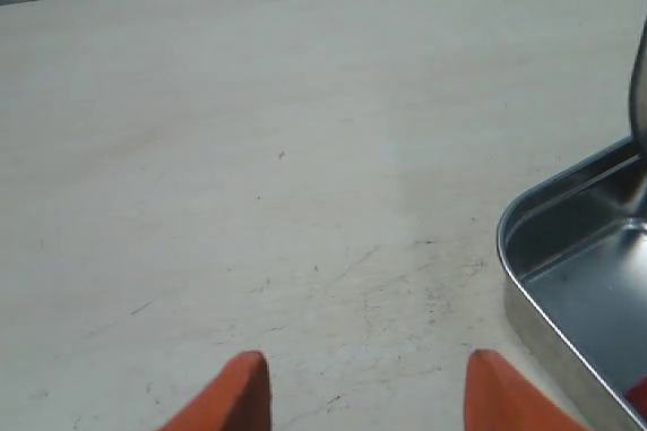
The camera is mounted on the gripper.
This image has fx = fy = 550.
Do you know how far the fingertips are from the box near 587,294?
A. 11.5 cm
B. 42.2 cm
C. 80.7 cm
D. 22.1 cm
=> D
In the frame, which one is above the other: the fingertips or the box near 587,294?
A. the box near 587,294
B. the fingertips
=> A
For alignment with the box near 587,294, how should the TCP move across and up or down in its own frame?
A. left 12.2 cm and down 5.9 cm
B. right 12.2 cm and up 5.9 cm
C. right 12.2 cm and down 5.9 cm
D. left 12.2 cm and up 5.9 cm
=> C
